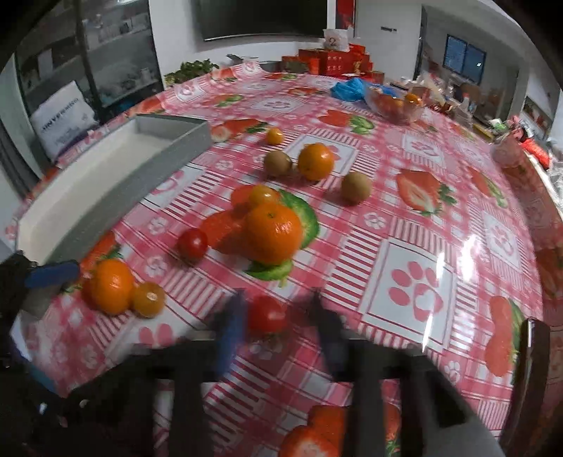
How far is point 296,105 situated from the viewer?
326mm

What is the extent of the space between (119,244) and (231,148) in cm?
16.4

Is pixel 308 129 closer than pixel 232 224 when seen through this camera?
No

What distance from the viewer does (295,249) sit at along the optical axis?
0.131 metres

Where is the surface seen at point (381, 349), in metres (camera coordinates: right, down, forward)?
(0.040, 0.042, 0.068)

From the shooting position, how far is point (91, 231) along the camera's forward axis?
153mm

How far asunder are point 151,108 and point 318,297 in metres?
0.469

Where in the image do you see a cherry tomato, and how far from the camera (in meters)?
(267, 313), 0.107 meters

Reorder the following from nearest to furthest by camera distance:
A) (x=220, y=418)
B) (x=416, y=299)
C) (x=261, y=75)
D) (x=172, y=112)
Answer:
(x=220, y=418) < (x=416, y=299) < (x=172, y=112) < (x=261, y=75)

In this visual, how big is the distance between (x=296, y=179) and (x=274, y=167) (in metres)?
0.024

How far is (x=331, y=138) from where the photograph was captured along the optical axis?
24.8 cm

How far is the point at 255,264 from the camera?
0.144 metres

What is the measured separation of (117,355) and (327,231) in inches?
7.02

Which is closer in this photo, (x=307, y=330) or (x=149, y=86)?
(x=307, y=330)

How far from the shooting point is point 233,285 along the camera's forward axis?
0.135 metres

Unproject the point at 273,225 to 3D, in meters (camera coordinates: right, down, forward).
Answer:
(-0.002, -0.008, 0.124)

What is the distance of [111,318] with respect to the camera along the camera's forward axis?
0.385ft

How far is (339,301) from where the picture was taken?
0.127 metres
